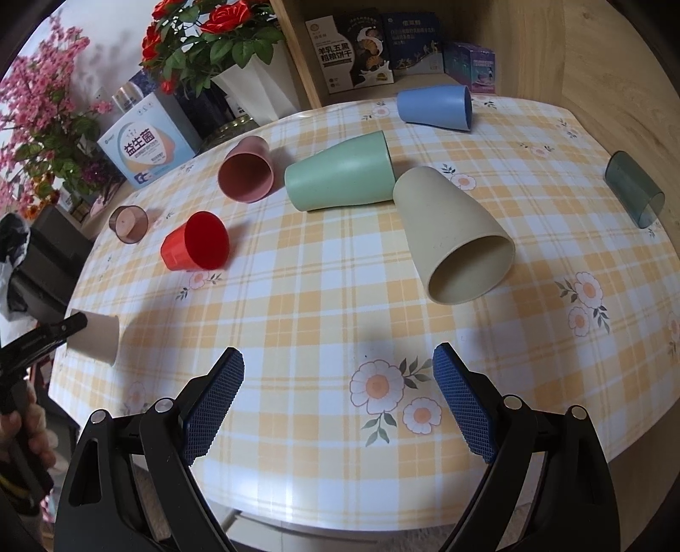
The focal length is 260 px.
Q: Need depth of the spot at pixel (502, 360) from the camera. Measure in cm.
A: Looks like 16 centimeters.
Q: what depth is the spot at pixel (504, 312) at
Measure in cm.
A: That's 17 centimeters.
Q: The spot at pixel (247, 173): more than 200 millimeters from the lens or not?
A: yes
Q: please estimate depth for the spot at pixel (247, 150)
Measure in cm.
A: Close to 27 centimeters.
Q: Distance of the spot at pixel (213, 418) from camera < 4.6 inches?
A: yes
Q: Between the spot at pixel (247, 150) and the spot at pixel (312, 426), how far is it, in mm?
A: About 295 millimeters, straight-line.
